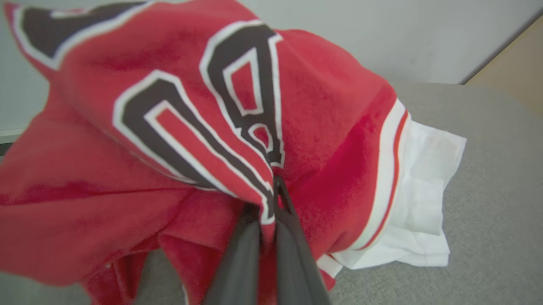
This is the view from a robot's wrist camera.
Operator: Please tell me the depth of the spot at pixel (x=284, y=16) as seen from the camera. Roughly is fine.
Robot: Roughly 0.37 meters
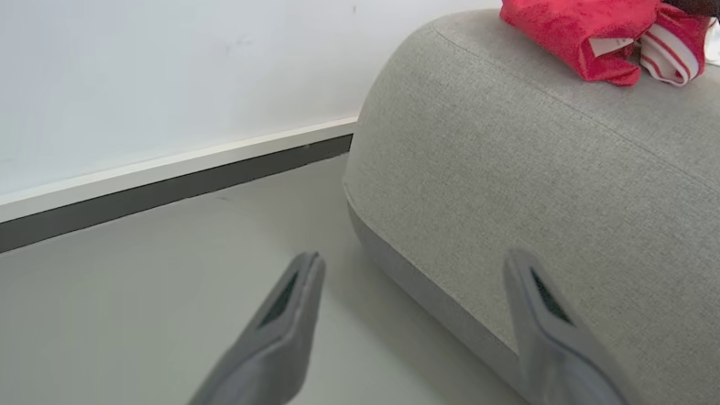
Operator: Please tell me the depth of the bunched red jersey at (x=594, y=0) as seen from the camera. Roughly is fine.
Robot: Roughly 0.34 meters
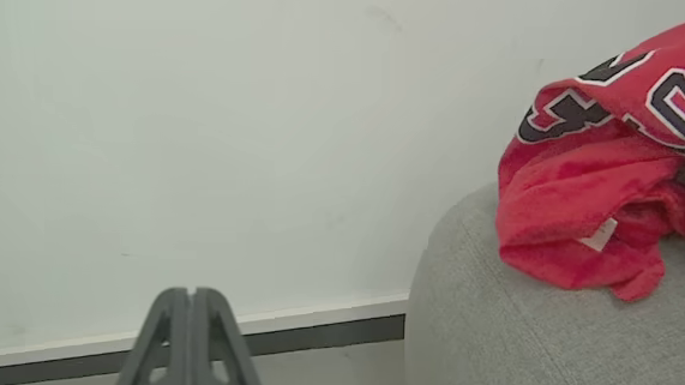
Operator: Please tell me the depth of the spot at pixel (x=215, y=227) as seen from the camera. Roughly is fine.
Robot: Roughly 0.73 meters
